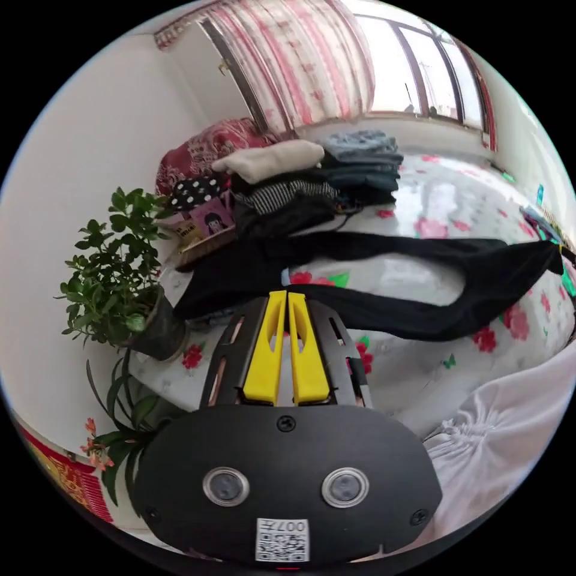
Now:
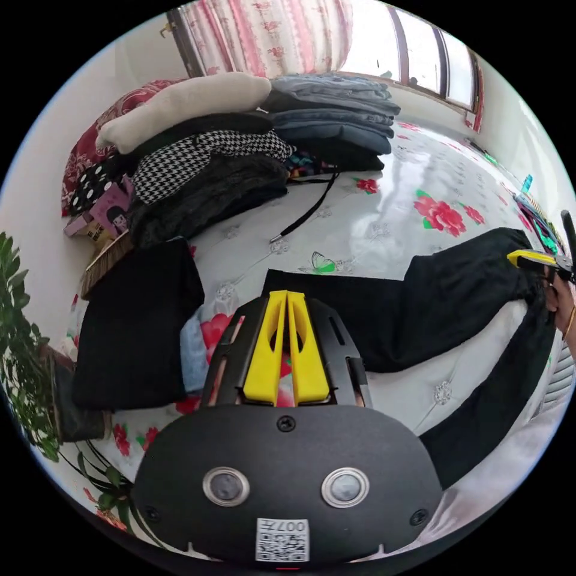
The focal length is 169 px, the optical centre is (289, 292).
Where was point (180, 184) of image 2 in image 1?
[278, 207]
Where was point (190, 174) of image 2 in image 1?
[284, 203]
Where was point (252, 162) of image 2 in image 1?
[315, 199]
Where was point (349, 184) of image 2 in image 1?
[371, 213]
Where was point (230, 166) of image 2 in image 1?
[303, 201]
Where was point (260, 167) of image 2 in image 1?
[319, 202]
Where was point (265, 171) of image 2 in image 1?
[322, 205]
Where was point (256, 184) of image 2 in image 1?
[317, 212]
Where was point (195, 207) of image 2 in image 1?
[284, 221]
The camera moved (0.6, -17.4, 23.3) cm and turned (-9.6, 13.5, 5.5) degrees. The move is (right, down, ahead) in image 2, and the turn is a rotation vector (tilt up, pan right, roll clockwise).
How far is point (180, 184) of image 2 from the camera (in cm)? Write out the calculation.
In image 1: (278, 207)
Lens distortion: too large to triangulate
Estimated depth ≈ 23.5 cm
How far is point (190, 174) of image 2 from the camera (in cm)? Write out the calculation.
In image 1: (284, 203)
Lens distortion: too large to triangulate
Estimated depth ≈ 23.2 cm
